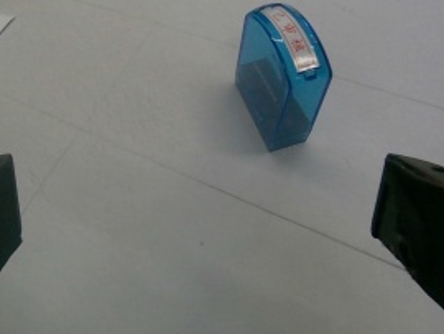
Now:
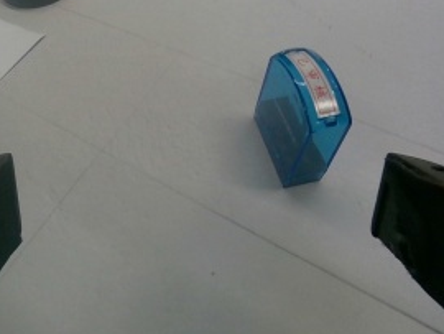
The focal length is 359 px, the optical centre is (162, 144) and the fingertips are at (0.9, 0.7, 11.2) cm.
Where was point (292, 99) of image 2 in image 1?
[270, 59]
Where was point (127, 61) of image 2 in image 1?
[102, 36]
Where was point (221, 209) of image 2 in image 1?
[206, 178]
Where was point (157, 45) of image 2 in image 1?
[131, 17]
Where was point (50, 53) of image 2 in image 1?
[21, 35]
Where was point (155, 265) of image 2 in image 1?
[143, 241]
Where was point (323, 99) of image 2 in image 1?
[301, 53]
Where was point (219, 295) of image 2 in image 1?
[210, 265]
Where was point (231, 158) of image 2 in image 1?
[214, 126]
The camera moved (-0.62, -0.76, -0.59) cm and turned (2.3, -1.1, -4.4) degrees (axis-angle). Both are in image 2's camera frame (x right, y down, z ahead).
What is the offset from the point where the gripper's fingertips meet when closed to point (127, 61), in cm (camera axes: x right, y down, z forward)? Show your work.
Same point in image 1: (102, 36)
Lens distortion: small, but the point shifts too little to triangulate reliably
Estimated depth ≈ 25.1 cm
Right of the camera = (x - centre x) × depth / focal length = (127 - 162) × 25.1 / 359 = -2.4 cm
Down from the camera = (y - centre y) × depth / focal length = (61 - 144) × 25.1 / 359 = -5.8 cm
From the fingertips = (right, down, depth) - fingertips = (-2.4, -5.8, 25.1) - (0.9, 0.7, 11.2) = (-3.3, -6.5, 13.9) cm
Between the fingers? no
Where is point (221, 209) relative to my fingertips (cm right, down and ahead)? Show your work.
Same point in image 1: (206, 178)
Lens distortion: small
Without the rotation = (206, 178) rotated by (-2.3, 1.1, 4.4) degrees = (210, 196)
Shift in y = 196 - 209 = -13 px
Pixels from centre = 196 - 144 = 52 px
Depth = (focal length × move down - pixels from centre × move ahead) / shift = (359 × (-0.76) - 52 × (-0.59)) / (-13) = (-272.84 - (-30.68)) / (-13) = -242.16 / (-13) = 18.6 cm
Right of the camera = (x - centre x) × depth / focal length = (221 - 162) × 18.6 / 359 = 3.1 cm
Down from the camera = (y - centre y) × depth / focal length = (209 - 144) × 18.6 / 359 = 3.4 cm
From the fingertips = (right, down, depth) - fingertips = (3.1, 3.4, 18.6) - (0.9, 0.7, 11.2) = (2.2, 2.7, 7.4) cm
Between the fingers? no
